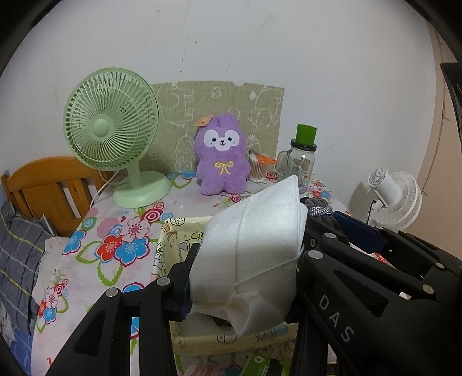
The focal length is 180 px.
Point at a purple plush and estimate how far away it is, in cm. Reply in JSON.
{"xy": [223, 169], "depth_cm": 42.1}
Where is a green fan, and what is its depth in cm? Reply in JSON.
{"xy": [111, 114], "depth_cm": 22.8}
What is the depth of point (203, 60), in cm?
36.7
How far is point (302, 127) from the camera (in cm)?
39.2
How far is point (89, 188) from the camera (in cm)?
51.5
